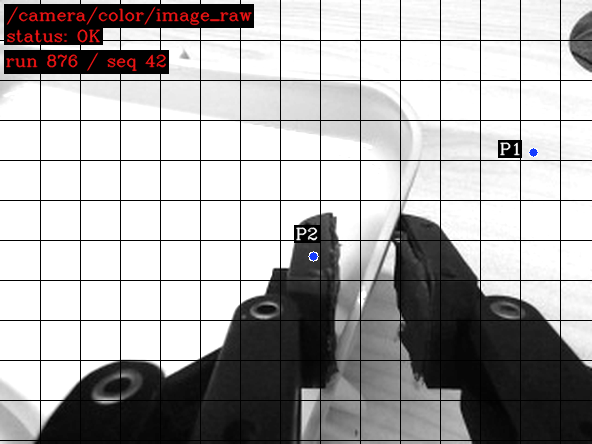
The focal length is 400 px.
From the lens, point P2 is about 8.6 cm away.
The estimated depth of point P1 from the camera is 18.8 cm.
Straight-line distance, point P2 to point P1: 15.8 cm.
